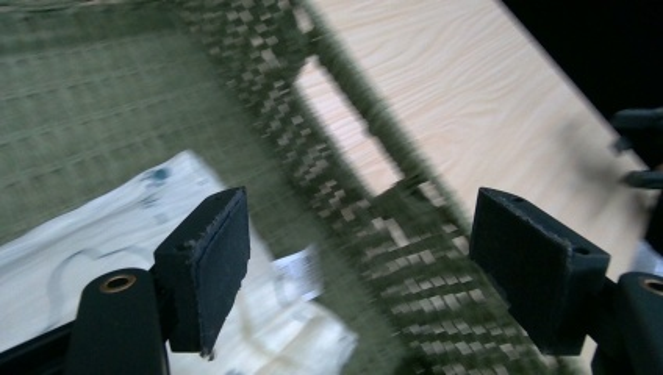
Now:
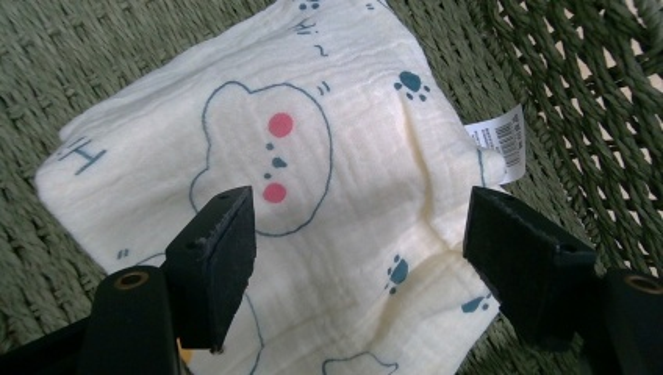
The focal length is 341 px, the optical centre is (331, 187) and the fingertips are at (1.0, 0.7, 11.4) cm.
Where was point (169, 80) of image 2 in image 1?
[21, 252]
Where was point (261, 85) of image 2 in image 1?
[107, 251]
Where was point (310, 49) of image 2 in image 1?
[152, 218]
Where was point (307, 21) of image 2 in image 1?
[152, 196]
